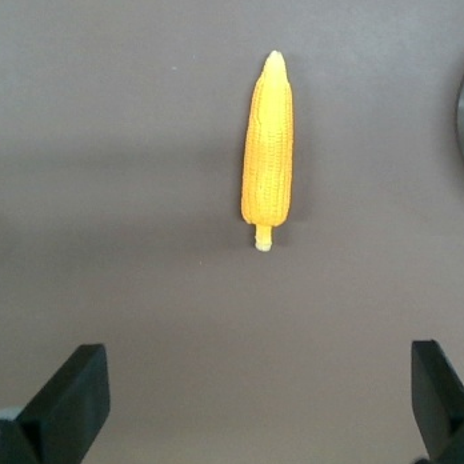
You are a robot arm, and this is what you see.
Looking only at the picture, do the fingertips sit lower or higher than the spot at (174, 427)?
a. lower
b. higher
b. higher

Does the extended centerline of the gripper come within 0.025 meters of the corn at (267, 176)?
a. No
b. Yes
b. Yes

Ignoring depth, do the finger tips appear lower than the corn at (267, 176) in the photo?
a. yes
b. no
a. yes

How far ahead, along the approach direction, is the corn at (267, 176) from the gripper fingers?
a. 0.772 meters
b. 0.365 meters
b. 0.365 meters

